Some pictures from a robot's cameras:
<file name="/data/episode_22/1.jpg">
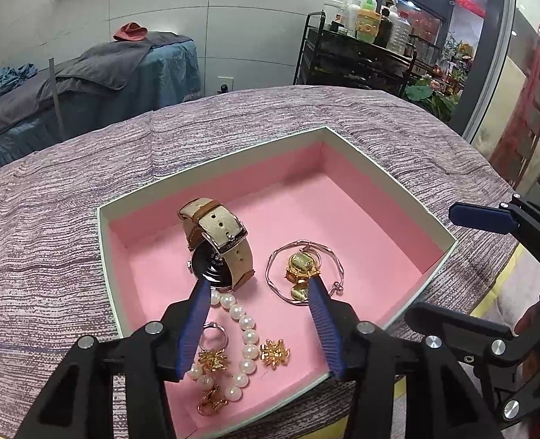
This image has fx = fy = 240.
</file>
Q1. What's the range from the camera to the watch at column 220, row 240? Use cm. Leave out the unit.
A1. 11.7

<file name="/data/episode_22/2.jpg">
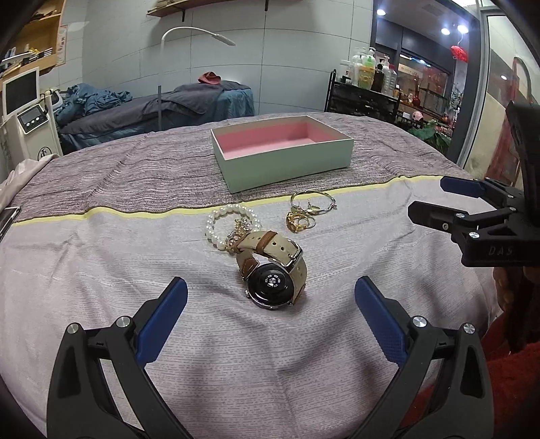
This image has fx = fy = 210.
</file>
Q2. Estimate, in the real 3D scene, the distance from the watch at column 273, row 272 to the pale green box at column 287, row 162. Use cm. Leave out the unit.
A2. 15.8

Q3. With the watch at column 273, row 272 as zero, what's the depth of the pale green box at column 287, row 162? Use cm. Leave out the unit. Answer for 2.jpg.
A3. 10.4

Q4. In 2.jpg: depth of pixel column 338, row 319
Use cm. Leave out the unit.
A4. 13.1

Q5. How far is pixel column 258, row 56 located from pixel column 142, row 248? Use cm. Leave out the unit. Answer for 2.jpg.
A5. 151.6

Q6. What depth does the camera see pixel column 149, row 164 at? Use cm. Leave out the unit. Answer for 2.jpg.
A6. 33.2

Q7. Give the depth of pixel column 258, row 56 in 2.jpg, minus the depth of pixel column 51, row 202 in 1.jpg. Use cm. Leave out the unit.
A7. 95.7

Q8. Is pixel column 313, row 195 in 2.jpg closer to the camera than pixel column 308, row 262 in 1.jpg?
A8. Nope

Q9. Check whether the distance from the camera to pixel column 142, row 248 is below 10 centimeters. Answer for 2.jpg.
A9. Nope

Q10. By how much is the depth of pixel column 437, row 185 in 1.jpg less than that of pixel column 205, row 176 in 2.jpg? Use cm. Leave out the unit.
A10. 6.5

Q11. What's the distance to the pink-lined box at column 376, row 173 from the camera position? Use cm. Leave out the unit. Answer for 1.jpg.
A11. 17.3

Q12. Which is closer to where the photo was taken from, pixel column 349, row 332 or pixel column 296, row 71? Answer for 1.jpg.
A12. pixel column 349, row 332

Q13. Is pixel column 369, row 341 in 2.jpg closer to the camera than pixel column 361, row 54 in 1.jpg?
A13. Yep

